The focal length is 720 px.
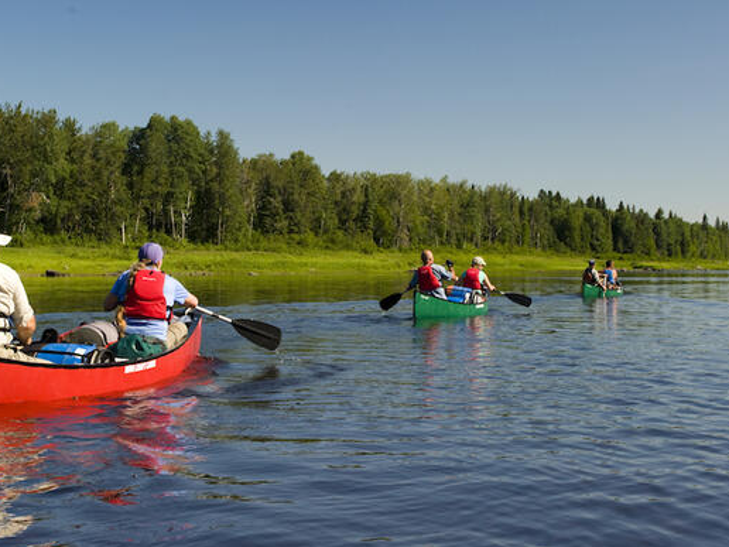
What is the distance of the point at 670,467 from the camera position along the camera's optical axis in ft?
23.1

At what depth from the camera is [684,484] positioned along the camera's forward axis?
6.52 metres

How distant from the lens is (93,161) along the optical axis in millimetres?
72049

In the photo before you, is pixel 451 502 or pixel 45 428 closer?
pixel 451 502

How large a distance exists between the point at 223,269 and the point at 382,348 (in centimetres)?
4383

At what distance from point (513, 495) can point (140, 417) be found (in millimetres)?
4740

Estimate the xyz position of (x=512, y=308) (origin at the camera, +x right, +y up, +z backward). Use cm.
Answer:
(552, -133, -2779)

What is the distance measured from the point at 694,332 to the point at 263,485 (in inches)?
652

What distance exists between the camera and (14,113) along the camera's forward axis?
66396 millimetres

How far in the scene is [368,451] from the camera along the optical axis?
730 cm

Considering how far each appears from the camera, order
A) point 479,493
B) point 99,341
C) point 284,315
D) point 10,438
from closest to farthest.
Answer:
point 479,493, point 10,438, point 99,341, point 284,315

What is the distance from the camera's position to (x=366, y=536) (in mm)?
5075

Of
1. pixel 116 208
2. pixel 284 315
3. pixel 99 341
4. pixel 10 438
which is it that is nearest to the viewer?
pixel 10 438

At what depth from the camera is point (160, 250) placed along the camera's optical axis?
1100 centimetres

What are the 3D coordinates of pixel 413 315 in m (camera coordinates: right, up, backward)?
(1.48, -1.31, -22.42)

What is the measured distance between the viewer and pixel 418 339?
17498 mm

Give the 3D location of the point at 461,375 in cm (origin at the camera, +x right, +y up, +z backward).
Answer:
(160, -170, -1226)

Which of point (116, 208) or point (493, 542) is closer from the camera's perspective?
point (493, 542)

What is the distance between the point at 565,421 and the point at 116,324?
21.8ft

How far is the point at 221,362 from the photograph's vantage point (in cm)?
1369

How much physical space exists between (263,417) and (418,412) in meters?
1.98

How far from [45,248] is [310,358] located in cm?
4936

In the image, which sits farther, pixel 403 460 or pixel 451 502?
pixel 403 460
